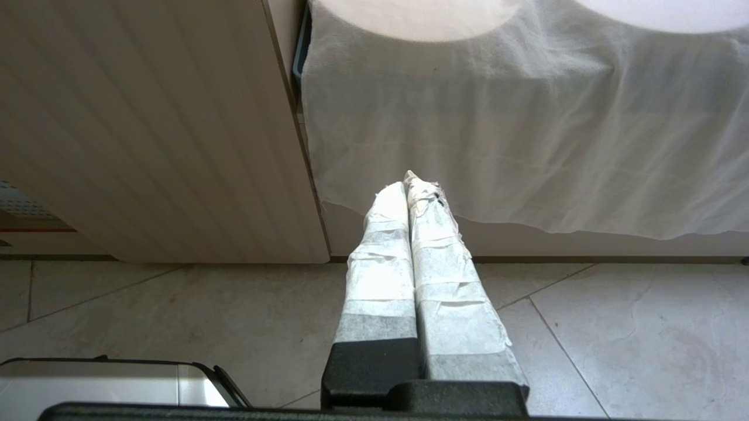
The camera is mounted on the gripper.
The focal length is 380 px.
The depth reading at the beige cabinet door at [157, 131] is 412 mm.
